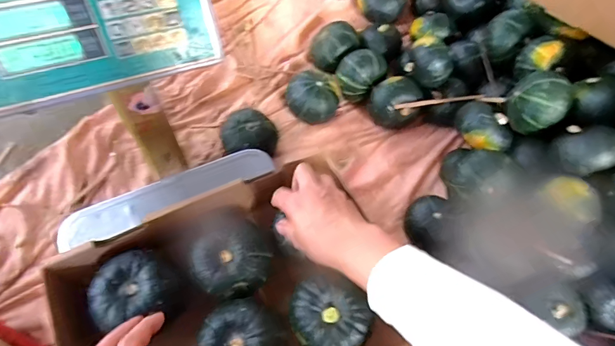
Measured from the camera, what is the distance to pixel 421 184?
0.652 metres

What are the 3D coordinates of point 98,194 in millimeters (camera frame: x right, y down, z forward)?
(-334, 35, 606)

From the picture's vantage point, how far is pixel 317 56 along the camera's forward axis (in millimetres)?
689

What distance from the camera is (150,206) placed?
53.3cm

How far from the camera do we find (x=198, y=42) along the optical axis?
0.411 meters

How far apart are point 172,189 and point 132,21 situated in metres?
0.246

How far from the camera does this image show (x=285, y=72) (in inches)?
28.30

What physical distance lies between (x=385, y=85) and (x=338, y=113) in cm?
9.8

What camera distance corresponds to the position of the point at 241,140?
613mm

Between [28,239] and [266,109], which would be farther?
[266,109]

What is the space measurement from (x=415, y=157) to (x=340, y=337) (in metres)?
0.367

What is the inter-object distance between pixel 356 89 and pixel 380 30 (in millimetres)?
149

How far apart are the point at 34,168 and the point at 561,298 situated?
79.2cm

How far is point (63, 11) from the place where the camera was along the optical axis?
35.3cm

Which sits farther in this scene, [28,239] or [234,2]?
[234,2]

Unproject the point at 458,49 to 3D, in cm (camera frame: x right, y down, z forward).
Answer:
(27.6, -22.6, 69.5)

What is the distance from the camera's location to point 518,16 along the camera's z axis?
0.643 m

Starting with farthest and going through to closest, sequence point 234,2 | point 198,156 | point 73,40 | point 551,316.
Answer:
point 234,2 > point 198,156 > point 551,316 > point 73,40

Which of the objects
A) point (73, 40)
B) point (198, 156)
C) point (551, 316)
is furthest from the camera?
point (198, 156)

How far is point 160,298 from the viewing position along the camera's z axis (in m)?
0.401

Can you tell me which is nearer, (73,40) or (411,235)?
(73,40)

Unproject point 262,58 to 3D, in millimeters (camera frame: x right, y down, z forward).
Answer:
(-87, -220, 729)

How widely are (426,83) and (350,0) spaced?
0.952 feet
